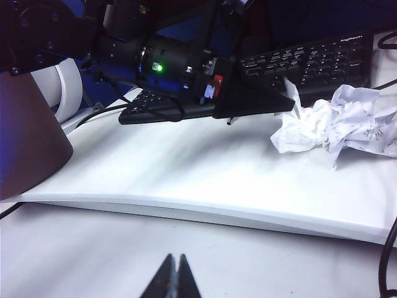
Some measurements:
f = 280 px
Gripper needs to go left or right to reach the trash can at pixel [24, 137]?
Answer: left
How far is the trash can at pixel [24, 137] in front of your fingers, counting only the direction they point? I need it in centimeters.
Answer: 31.1
